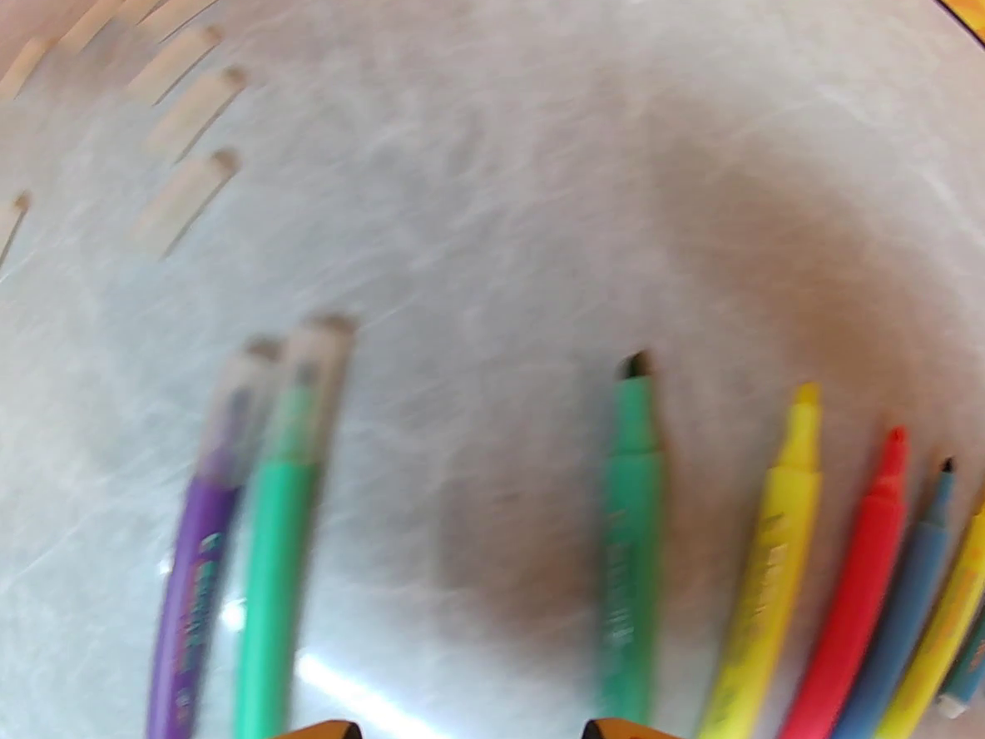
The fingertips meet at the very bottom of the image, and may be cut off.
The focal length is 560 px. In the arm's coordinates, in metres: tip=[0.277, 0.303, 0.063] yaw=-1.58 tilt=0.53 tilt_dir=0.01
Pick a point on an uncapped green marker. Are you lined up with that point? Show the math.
Uncapped green marker: pixel (627, 534)
Going straight down, the gripper lands at: (467, 639)
Error right in the image ≈ 0.042 m
Error up in the image ≈ 0.029 m
Image right, in the arm's axes = (cos(yaw), sin(yaw)) = (cos(-1.58), sin(-1.58)) = (-0.009, -1.000)
Image up, in the arm's axes = (-sin(yaw), cos(yaw)) = (1.000, -0.009)
Move = error right × image right + error up × image up = 0.042 × (-0.009, -1.000) + 0.029 × (1.000, -0.009) = (0.029, -0.042) m
Goal = tip + move = (0.277, 0.303) + (0.029, -0.042) = (0.306, 0.261) m
Distance to move = √(0.029² + (-0.042)²) = 0.051 m
Lined up (within 0.02 m)? 0.051 ≥ 0.02, so no
